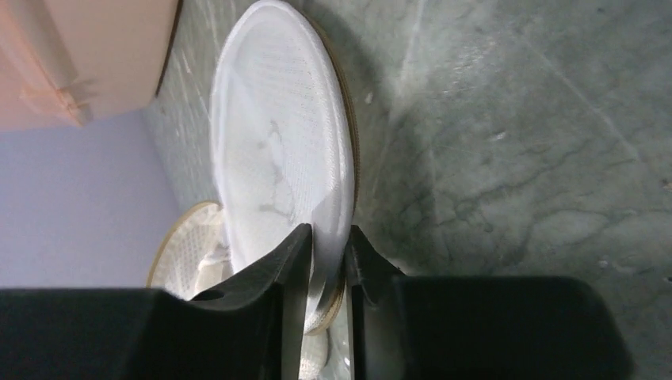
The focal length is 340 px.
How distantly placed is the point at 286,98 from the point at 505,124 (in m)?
0.10

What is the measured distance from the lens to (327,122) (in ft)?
0.42

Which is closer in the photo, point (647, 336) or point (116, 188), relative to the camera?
point (647, 336)

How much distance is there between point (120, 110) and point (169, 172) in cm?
22.1

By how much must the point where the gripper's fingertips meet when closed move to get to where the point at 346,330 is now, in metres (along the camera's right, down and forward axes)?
(0.008, 0.066, 0.056)

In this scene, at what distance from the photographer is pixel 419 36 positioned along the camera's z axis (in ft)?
0.33

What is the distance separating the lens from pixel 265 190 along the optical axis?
202 millimetres

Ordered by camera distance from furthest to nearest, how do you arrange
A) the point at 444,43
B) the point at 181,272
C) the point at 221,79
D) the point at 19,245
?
the point at 19,245 > the point at 181,272 > the point at 221,79 > the point at 444,43

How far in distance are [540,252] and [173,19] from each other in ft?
1.07

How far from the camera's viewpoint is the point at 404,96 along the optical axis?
0.367ft

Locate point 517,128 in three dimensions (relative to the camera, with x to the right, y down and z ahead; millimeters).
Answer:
(43, -15, 84)

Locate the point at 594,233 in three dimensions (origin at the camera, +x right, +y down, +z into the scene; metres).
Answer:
(0.057, 0.010, 0.077)

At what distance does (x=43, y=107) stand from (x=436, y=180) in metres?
0.41

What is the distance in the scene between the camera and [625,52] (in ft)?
0.21

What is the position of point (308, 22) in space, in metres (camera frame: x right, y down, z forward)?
(-0.013, -0.065, 0.133)

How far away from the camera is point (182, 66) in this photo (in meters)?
0.35

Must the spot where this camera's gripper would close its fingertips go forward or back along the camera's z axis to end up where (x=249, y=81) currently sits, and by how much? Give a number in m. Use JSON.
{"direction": "forward", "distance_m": 0.040}

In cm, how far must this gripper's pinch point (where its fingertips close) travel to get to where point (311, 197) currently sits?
1.9

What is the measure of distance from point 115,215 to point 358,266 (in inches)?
31.24

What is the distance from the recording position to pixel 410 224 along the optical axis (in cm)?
12.8

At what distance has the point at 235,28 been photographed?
0.593 feet

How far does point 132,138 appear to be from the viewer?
786 millimetres

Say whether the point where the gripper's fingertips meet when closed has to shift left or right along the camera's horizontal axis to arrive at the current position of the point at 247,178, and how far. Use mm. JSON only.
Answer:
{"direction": "left", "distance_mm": 54}

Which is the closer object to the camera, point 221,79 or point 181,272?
point 221,79

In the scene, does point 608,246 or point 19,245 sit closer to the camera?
point 608,246

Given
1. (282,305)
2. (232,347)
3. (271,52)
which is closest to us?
(232,347)

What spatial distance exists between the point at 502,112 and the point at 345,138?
54mm
